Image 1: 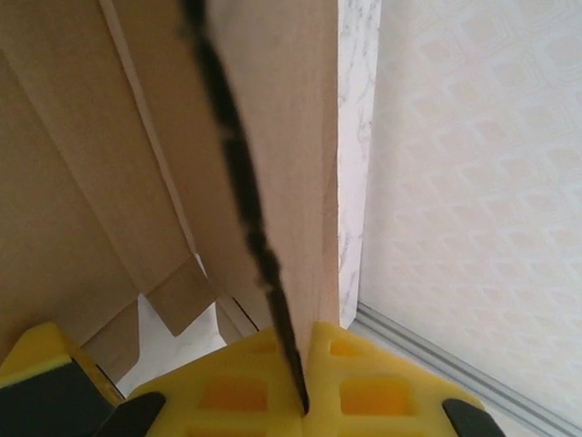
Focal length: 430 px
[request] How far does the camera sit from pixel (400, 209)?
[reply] 59.3 cm or so.
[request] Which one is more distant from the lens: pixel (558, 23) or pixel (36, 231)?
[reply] My answer is pixel (558, 23).
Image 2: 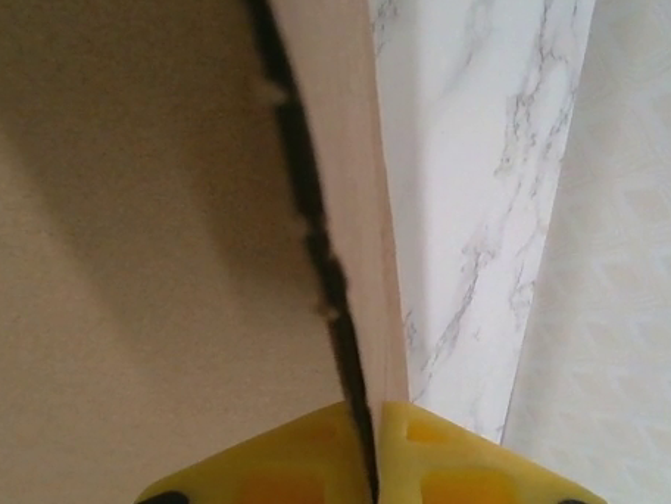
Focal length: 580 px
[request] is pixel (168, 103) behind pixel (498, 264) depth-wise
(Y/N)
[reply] N
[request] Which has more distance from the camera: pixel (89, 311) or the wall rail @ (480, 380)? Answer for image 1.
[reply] The wall rail @ (480, 380) is further.
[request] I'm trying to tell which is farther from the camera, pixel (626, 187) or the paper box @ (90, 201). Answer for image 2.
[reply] Farther: pixel (626, 187)
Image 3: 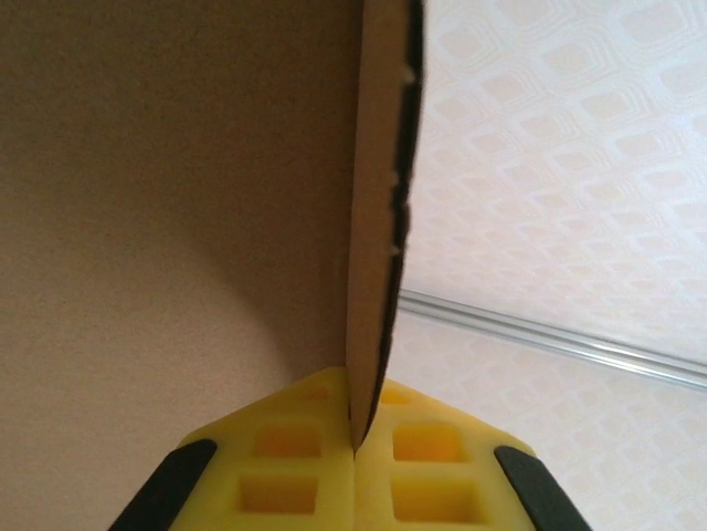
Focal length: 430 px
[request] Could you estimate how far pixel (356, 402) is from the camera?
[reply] It's about 7.5 cm away.
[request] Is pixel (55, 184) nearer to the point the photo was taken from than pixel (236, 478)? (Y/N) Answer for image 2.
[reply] N
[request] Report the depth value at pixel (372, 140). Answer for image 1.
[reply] Estimated at 51.1 cm.
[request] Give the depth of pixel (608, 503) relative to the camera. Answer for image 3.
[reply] 63.6 cm, roughly.
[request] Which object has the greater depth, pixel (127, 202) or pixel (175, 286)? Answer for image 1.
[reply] Pixel (175, 286) is further.
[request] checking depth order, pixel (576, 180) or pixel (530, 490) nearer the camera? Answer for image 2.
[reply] Pixel (530, 490) is nearer the lens.
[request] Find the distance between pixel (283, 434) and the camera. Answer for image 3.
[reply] Close to 7.1 cm.
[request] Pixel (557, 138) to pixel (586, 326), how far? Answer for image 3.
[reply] I'd say 43.8 cm.
